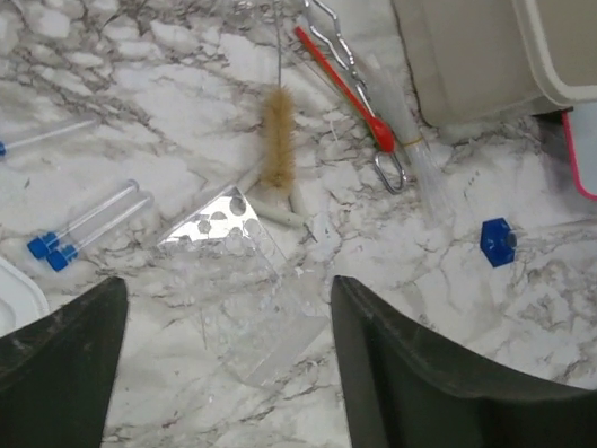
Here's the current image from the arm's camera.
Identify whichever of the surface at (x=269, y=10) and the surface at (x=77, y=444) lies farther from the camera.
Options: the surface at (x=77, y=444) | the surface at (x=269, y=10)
the surface at (x=269, y=10)
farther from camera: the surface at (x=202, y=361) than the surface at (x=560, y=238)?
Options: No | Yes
No
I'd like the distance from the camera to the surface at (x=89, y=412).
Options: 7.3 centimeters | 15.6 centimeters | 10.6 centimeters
10.6 centimeters
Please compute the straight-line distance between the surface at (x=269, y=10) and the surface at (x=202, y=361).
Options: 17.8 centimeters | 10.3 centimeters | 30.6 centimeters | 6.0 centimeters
30.6 centimeters
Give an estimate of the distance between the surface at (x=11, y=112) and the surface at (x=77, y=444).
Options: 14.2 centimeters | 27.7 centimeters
27.7 centimeters
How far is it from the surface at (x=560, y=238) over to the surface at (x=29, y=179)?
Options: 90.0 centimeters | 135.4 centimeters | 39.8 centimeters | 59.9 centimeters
59.9 centimeters
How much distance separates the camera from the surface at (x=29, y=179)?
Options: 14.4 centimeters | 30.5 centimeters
30.5 centimeters
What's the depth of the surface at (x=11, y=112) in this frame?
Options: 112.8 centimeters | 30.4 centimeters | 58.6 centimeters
30.4 centimeters
